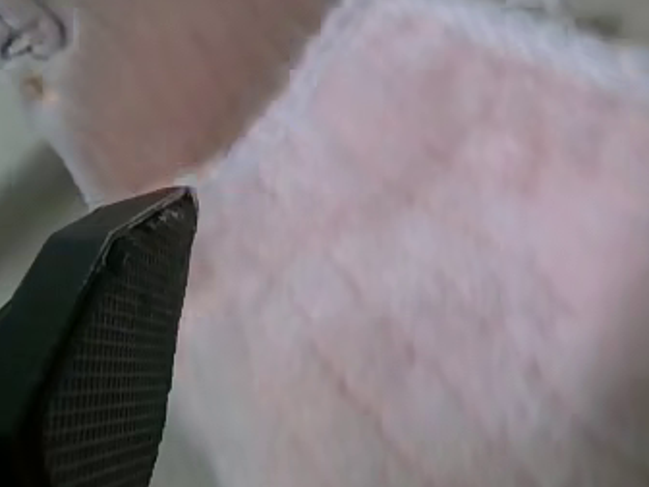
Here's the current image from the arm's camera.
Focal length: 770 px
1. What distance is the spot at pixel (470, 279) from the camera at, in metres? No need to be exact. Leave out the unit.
0.13
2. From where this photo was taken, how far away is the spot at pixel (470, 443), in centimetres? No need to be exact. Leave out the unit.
12
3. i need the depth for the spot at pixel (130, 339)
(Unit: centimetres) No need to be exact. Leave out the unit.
8
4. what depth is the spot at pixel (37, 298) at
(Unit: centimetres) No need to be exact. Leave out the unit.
7
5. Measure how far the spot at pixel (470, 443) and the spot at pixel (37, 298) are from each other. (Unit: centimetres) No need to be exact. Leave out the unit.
8
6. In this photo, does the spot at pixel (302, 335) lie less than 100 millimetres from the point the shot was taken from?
No.
